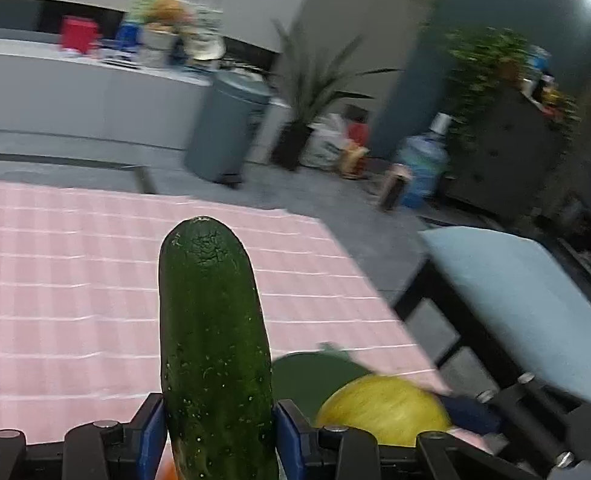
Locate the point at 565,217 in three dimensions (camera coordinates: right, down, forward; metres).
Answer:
(0.631, -0.073, 0.915)

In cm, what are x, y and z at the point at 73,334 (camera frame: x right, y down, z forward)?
(-19.4, 8.0, 35.6)

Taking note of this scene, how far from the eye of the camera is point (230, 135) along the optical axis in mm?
1523

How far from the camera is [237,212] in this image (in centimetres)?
67.0

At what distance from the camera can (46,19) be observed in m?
1.354

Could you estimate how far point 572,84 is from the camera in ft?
9.153

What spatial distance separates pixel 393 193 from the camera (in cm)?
204.9

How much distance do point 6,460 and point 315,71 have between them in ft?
6.637

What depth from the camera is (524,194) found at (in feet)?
9.107

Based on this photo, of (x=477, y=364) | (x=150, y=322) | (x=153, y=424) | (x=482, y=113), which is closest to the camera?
(x=153, y=424)

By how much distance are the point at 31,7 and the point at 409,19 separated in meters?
1.702

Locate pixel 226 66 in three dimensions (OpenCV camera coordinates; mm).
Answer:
(-258, -707, 1722)

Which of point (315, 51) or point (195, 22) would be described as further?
point (315, 51)

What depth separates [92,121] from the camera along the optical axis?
144.6cm

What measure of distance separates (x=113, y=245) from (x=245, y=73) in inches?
54.18

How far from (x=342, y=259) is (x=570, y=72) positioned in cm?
311.0

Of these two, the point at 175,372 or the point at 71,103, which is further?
the point at 71,103

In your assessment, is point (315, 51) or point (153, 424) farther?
point (315, 51)

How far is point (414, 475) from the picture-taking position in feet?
0.288

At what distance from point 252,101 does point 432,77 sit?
50.37 inches

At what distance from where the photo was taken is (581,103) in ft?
9.476

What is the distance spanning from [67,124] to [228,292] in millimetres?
1547

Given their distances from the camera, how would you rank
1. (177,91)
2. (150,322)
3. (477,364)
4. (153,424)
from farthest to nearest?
(177,91)
(477,364)
(150,322)
(153,424)
